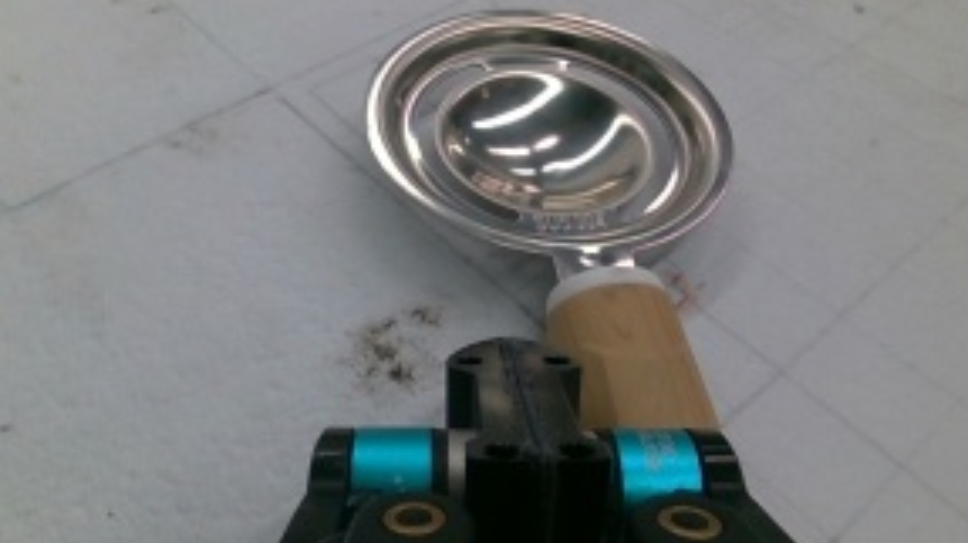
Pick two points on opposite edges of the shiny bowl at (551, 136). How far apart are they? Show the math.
Actual span ≈ 7.6 cm
Edges: (368, 94), (728, 171)
Span in the image = √((728 - 368)² + (171 - 94)²) = 368 px
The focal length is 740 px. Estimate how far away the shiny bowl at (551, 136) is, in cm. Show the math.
Distance = focal length · actual span / span in the image = 740 · 7.6 / 368 = 15.3 cm
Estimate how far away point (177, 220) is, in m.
0.148
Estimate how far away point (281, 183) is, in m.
0.154
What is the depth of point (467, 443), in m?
0.077
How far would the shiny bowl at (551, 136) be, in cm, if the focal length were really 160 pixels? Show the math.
Distance = focal length · actual span / span in the image = 160 · 7.6 / 368 = 3.3 cm
